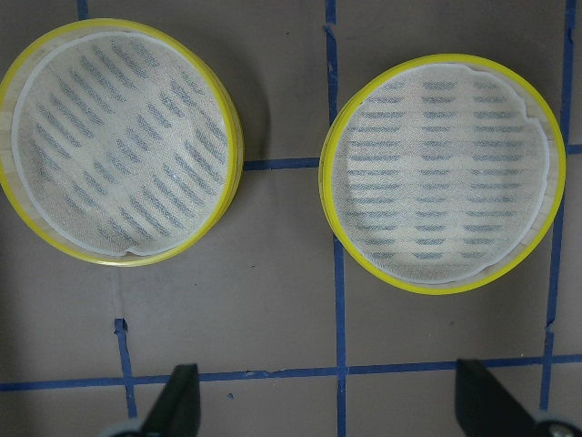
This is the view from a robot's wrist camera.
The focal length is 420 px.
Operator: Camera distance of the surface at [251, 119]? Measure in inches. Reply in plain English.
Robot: Looking through the camera, the surface at [251, 119] is about 17.0 inches away.
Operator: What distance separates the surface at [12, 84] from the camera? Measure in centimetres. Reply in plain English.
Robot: The estimated depth of the surface at [12, 84] from the camera is 37.0 centimetres.
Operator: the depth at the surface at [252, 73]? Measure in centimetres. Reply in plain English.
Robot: From where the picture was taken, the surface at [252, 73] is about 42.4 centimetres away.
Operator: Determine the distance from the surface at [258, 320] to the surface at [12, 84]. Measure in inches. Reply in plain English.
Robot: The estimated distance from the surface at [12, 84] to the surface at [258, 320] is 12.9 inches.
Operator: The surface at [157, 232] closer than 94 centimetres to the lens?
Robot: Yes
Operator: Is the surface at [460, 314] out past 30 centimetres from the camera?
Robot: Yes
